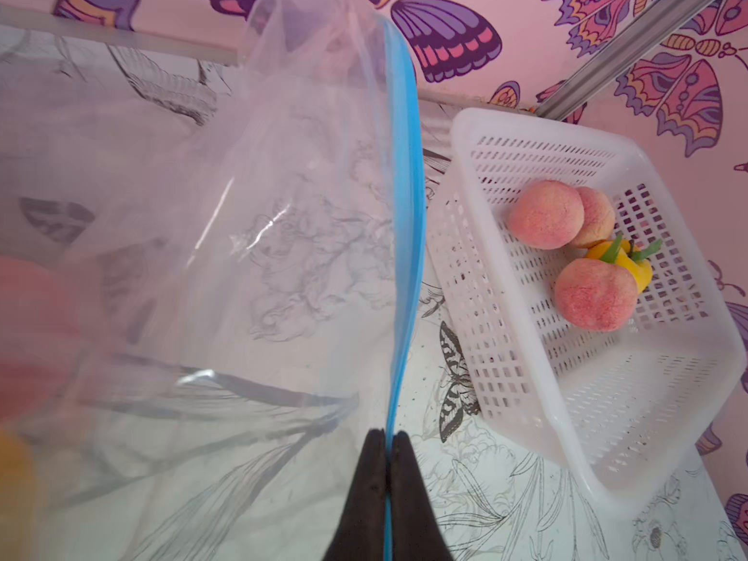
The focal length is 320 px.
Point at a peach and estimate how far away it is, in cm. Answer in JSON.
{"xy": [547, 216], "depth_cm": 33.3}
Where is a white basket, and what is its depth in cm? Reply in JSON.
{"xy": [605, 400], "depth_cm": 30.4}
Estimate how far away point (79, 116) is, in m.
0.207
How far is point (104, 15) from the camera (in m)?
0.245
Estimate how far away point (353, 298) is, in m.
0.259
